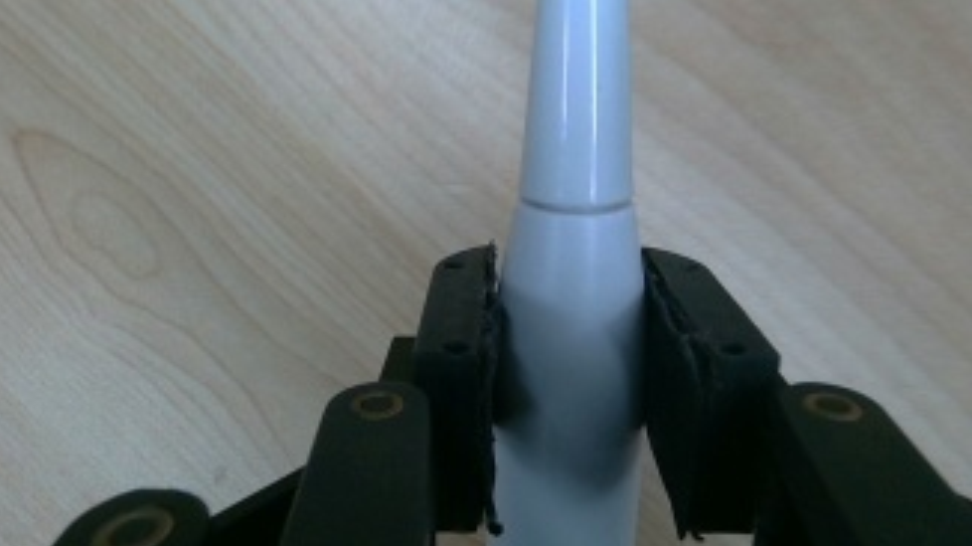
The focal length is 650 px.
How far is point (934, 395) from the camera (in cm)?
14.8
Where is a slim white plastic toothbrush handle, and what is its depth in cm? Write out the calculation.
Position in the image: (570, 201)
Endpoints: (509, 257), (640, 263)
Apparent size = √((640 − 509)² + (263 − 257)²) = 131 px
Actual size ≈ 1.8 cm
Depth = focal length × actual size ÷ apparent size = 650 × 1.8 ÷ 131 = 8.9 cm
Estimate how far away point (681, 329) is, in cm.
8.3
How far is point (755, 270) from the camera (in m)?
0.147
